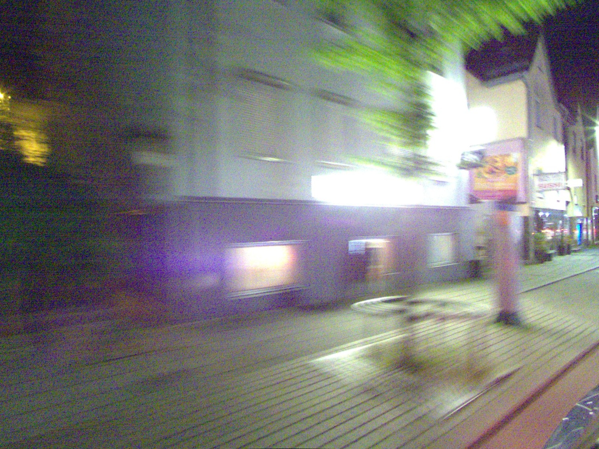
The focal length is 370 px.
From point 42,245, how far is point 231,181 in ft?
9.07

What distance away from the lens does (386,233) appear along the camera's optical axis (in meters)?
8.41

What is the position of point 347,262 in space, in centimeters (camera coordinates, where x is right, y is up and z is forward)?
(97, -74, 756)

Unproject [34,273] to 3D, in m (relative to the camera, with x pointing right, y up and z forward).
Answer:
(-3.39, -0.60, 4.67)

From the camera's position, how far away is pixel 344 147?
306 inches

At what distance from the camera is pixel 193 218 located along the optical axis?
545cm

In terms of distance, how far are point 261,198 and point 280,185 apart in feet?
1.68

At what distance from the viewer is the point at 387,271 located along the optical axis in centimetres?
853

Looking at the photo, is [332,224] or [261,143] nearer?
[261,143]

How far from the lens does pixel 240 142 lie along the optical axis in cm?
619

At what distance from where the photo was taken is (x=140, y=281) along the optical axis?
6.47 m

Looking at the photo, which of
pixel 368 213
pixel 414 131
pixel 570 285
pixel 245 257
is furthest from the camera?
pixel 570 285

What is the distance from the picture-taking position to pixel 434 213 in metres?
9.72

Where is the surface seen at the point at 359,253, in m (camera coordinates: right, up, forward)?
(1.22, -0.56, 7.62)

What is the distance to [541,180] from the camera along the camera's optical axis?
15.2m

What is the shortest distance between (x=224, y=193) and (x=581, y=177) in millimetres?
23258

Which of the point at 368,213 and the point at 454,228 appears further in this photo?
the point at 454,228

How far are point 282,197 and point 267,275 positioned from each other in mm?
1386

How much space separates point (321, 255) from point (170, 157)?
3.20m

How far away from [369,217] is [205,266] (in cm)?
384

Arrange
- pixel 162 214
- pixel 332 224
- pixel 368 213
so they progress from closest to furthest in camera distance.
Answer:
pixel 162 214, pixel 332 224, pixel 368 213

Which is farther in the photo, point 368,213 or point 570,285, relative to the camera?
point 570,285

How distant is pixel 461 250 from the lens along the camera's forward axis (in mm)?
10626
